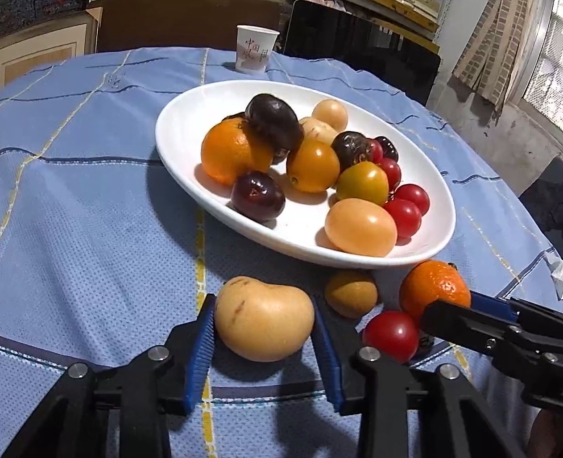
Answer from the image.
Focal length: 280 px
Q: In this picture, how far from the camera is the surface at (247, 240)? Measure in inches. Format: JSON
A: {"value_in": 6.5}
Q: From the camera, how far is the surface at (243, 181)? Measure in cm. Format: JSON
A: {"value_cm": 14.5}
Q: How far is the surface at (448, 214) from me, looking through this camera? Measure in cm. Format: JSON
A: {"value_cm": 19.2}
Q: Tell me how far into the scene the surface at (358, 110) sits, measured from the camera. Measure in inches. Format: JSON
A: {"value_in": 11.7}
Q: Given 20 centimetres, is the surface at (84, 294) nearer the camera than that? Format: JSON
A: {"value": true}
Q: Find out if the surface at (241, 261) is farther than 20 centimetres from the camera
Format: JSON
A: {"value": false}
